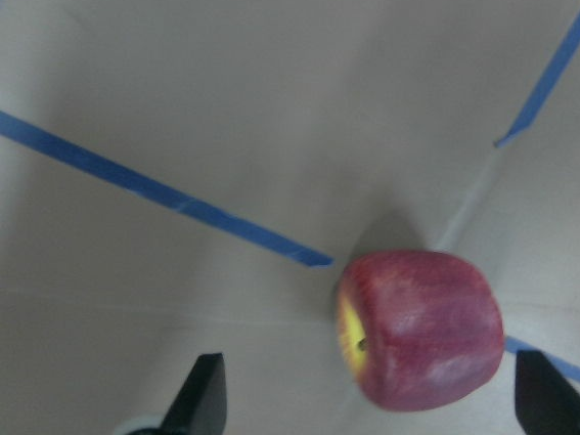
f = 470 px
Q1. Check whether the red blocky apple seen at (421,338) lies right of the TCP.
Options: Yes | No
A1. Yes

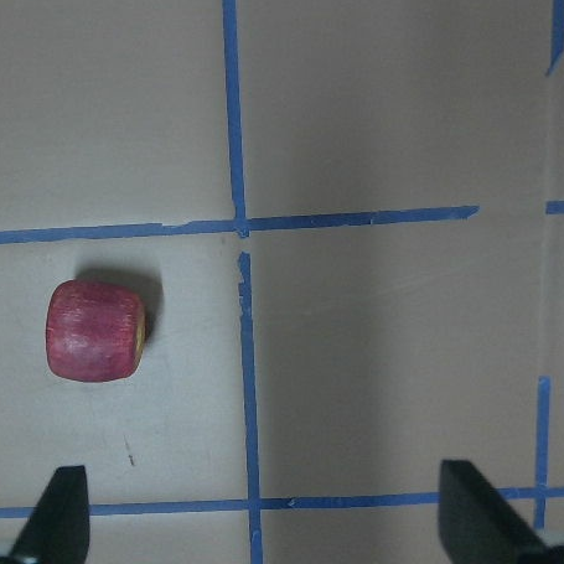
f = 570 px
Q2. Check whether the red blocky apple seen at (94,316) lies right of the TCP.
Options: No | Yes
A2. No

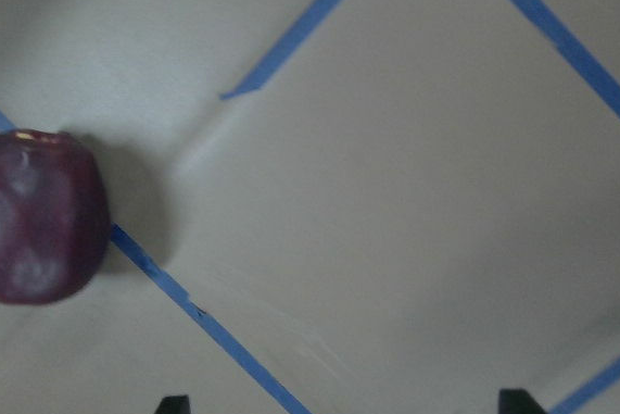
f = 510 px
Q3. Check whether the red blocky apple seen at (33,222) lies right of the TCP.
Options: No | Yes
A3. No

